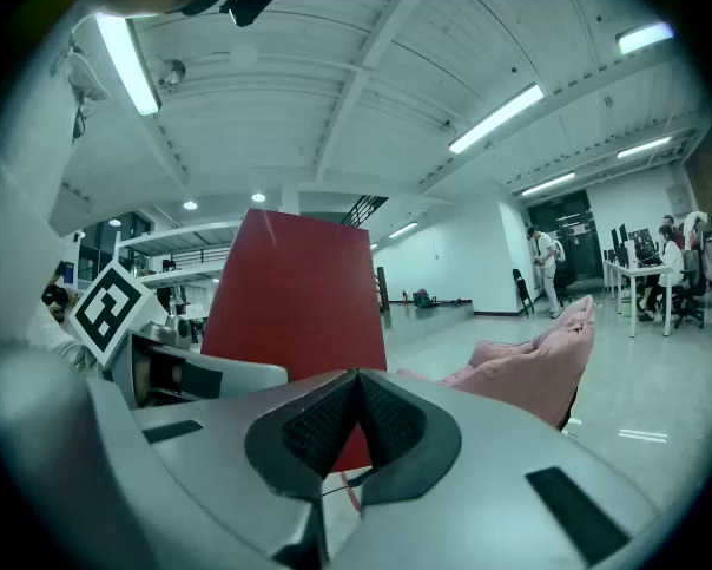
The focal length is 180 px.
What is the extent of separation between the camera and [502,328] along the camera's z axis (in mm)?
2343

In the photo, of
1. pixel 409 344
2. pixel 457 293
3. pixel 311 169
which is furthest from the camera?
pixel 457 293

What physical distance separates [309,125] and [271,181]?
3.217 ft

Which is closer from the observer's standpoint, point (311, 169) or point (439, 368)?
point (439, 368)

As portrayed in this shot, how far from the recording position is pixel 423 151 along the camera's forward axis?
86.34 inches

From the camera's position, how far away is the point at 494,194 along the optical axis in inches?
110.84

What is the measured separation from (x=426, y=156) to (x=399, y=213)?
7.099ft

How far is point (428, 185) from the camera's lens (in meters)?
2.892

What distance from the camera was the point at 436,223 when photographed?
13.793 feet

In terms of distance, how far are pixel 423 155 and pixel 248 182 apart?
262.2 cm

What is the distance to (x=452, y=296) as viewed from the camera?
4041mm

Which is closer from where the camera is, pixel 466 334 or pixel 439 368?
pixel 439 368

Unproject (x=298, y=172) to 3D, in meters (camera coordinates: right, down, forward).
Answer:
(-0.818, -1.590, 2.245)

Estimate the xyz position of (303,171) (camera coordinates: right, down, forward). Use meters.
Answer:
(-0.758, -1.621, 2.268)

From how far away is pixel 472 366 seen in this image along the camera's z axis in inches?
35.01

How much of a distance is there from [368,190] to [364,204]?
9.138ft

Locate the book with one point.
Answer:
(294, 303)

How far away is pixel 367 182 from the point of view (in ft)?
8.844
